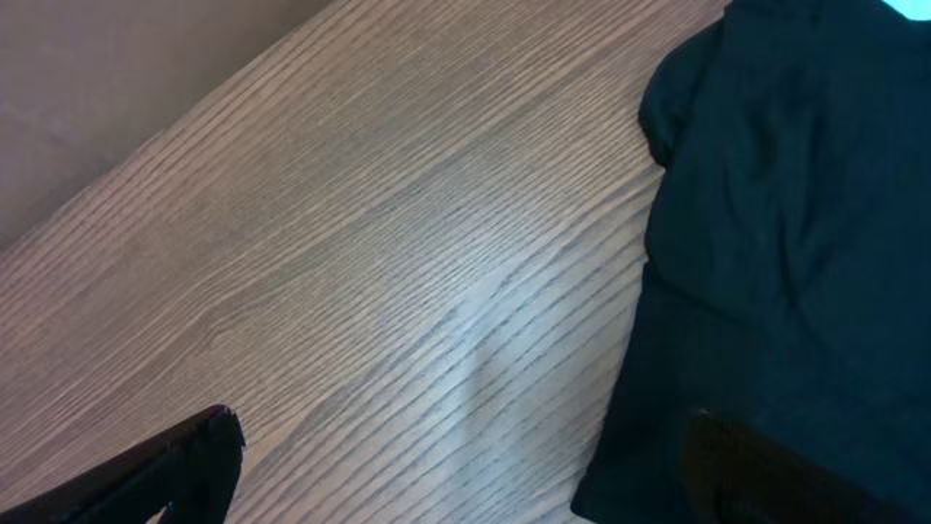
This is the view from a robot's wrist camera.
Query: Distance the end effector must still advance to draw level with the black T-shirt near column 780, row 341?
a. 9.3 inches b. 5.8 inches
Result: b.
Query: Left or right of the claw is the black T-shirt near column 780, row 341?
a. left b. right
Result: b.
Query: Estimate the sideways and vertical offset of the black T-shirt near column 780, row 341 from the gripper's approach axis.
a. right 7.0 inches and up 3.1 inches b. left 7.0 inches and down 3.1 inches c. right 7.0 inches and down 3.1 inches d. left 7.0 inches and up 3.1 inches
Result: c.
